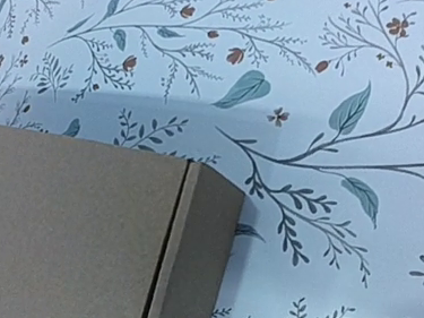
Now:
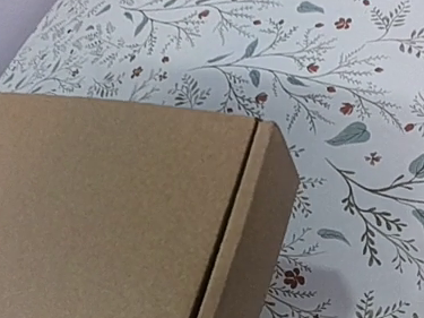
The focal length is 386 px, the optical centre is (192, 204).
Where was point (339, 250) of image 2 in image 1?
[251, 250]
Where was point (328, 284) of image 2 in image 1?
[244, 297]
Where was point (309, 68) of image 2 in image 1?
[182, 13]
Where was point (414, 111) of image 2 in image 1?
[326, 43]
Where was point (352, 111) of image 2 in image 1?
[243, 58]
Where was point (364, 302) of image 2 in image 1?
[295, 314]
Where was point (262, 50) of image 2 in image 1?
[126, 3]
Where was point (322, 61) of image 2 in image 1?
[198, 1]
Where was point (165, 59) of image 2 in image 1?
[25, 39]
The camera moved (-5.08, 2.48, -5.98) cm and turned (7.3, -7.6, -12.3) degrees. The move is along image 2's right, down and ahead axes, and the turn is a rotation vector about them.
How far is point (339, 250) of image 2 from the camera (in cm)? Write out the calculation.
Same point in image 1: (251, 250)
Lens distortion: too large to triangulate
Depth by eye ≈ 24.2 cm
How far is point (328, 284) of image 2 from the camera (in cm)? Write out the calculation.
Same point in image 1: (244, 297)
Lens distortion: too large to triangulate
Depth by eye ≈ 23.7 cm
